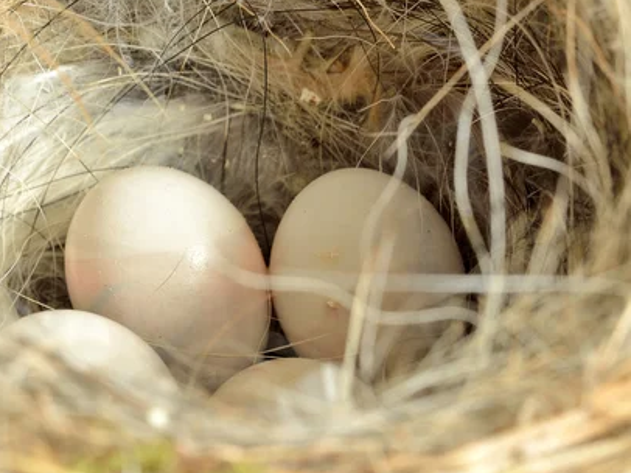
Could you estimate how far the egg shell at column 171, row 269 is from the camera, in centimetres? No need to be exact. Digits only.
10

The egg shell at column 171, row 269 — real length, in centimetres? No need to be exact. Digits only.
2

